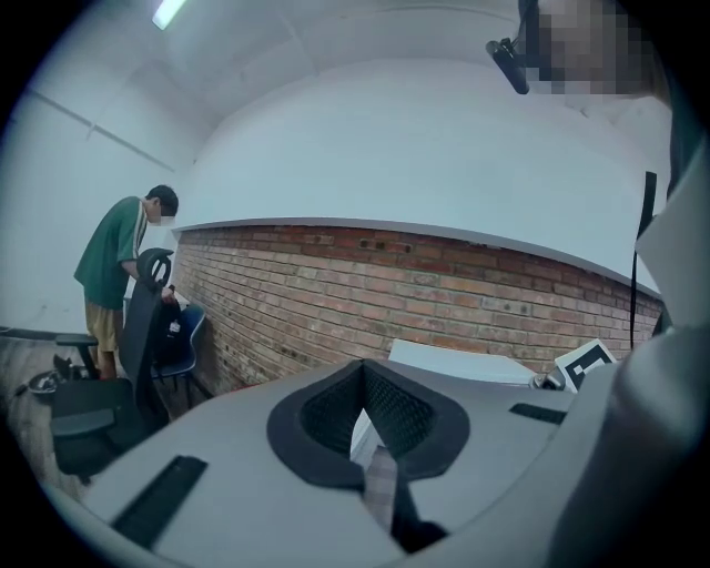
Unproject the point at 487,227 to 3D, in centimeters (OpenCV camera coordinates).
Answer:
(46.1, -19.0, 49.0)

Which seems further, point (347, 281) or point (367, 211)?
point (347, 281)

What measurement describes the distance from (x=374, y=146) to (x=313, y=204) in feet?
1.302

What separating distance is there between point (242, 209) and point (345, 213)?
0.694 metres

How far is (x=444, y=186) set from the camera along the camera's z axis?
0.549 meters

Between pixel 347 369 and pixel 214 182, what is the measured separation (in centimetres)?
179.1

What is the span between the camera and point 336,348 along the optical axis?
72.3cm

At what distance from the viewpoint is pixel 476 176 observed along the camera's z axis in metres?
0.516

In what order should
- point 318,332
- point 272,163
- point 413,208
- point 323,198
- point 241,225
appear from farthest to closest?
point 241,225 > point 272,163 > point 318,332 > point 323,198 > point 413,208

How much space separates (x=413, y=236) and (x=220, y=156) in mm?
1934

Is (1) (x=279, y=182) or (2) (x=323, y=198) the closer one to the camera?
(2) (x=323, y=198)

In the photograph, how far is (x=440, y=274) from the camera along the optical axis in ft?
2.118

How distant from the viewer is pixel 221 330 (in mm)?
973

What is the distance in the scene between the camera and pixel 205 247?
1176mm

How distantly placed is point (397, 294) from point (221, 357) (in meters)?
1.271

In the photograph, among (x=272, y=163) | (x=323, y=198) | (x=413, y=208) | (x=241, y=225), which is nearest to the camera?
(x=413, y=208)

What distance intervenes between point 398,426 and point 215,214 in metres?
1.468

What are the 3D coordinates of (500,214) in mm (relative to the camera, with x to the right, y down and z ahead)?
(528, -246, 479)

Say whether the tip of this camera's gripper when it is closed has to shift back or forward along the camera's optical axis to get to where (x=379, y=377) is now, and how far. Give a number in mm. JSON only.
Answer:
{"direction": "back", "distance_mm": 24}

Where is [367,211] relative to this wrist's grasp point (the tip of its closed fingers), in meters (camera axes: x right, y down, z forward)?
(0.034, -0.326, 0.510)

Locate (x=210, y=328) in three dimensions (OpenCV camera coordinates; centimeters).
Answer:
(-112.3, 36.4, 101.9)

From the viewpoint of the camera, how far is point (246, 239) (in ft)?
3.290

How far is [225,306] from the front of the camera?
98.4cm

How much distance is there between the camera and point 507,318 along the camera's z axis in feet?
1.779

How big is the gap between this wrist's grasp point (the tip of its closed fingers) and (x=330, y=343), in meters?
0.680

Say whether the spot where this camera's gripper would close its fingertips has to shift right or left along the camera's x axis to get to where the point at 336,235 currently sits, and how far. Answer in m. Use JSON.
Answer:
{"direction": "left", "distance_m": 0.107}

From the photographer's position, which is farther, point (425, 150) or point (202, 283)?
point (202, 283)
